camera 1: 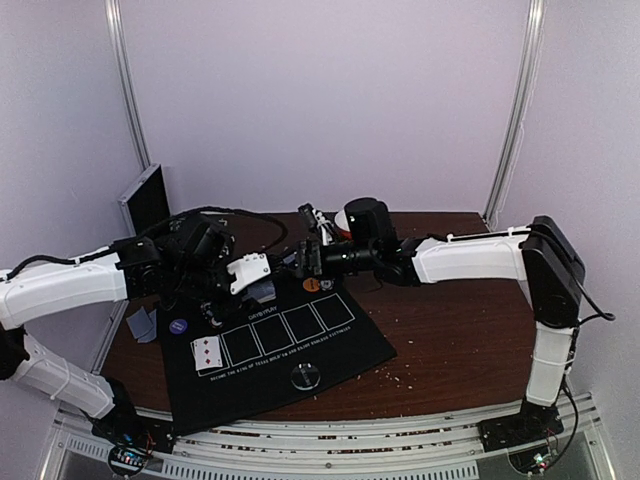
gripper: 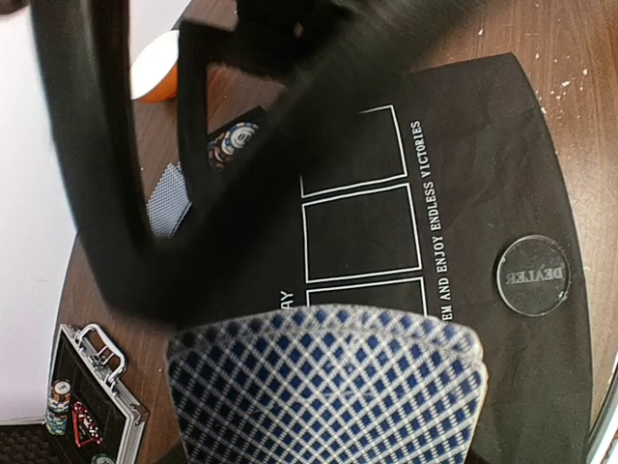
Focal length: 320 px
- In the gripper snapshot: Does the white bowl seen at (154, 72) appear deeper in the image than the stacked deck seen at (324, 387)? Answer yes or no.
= Yes.
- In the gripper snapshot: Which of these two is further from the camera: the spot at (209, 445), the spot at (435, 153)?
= spot at (435, 153)
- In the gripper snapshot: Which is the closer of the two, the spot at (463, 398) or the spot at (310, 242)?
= spot at (463, 398)
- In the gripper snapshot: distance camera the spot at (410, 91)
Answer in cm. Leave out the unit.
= 26.8
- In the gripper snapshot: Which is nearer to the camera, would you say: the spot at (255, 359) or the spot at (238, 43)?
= spot at (255, 359)
